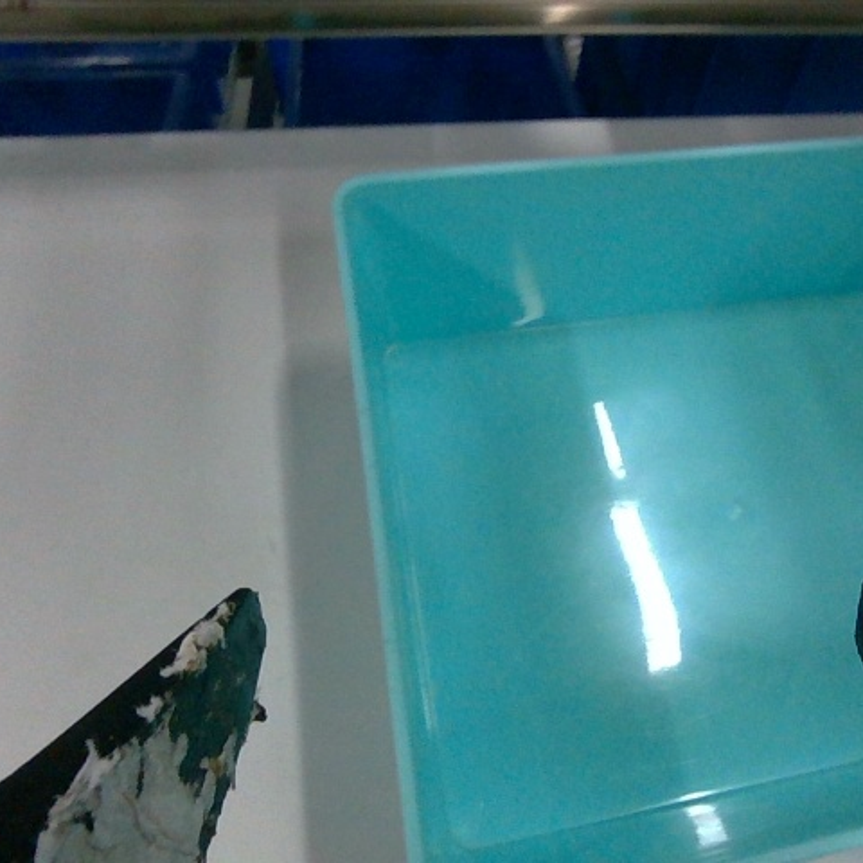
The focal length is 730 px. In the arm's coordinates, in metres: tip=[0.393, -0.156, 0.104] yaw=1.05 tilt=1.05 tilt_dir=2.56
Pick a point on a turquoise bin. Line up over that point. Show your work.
Turquoise bin: pixel (687, 522)
Going straight down, the gripper lands at: (485, 762)
Error right in the picture ≈ 0.091 m
Error up in the picture ≈ 0.097 m
Picture right, in the arm's axes = (cos(yaw), sin(yaw)) = (cos(1.05), sin(1.05)) = (0.498, 0.867)
Picture up, in the arm's axes = (-sin(yaw), cos(yaw)) = (-0.867, 0.498)
Move = error right · picture right + error up · picture up = 0.091 · (0.498, 0.867) + 0.097 · (-0.867, 0.498) = (-0.039, 0.127) m
Target = tip + move = (0.393, -0.156) + (-0.039, 0.127) = (0.354, -0.029) m
Distance to move = √((-0.039)² + 0.127²) = 0.133 m
Already lined up (within 0.02 m)? 0.133 ≥ 0.02, so no
